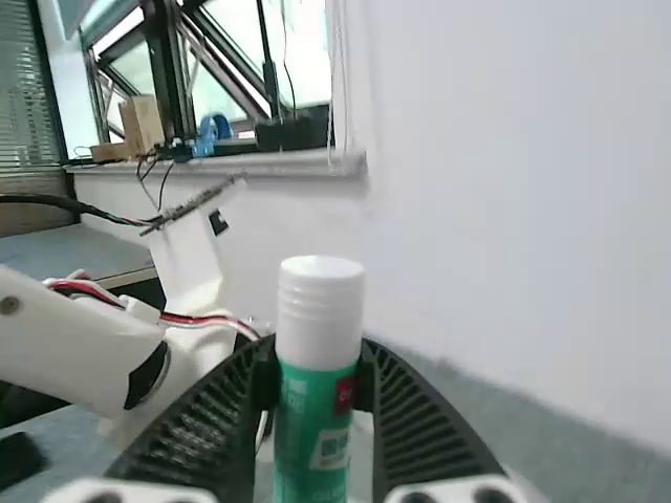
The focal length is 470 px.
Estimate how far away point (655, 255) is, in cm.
41.8
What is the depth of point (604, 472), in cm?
39.8
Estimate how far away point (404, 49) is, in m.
0.549
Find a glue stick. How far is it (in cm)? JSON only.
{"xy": [317, 347], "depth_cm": 11.4}
